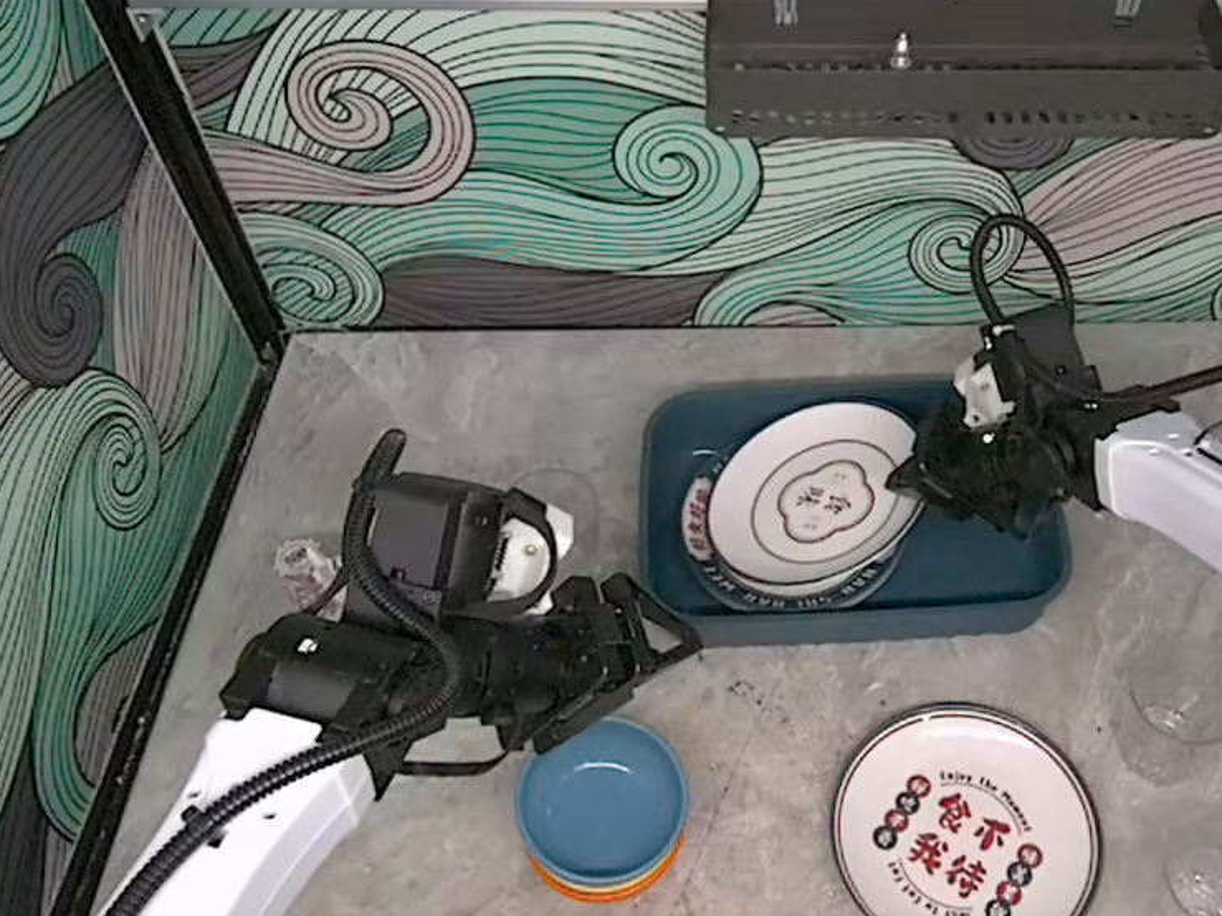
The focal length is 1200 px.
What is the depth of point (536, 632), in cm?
67.3
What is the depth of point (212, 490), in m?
1.176
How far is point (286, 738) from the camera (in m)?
0.514
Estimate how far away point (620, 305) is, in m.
1.264
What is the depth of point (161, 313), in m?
1.095
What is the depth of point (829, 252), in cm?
122.7
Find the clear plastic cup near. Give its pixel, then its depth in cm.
(1217, 888), 87.3 cm
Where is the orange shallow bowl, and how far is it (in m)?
(597, 895), 0.826 m
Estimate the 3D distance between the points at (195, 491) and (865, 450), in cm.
64.2
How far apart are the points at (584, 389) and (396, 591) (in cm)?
62.7
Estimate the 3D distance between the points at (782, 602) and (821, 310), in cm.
39.9
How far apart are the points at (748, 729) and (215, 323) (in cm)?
67.9
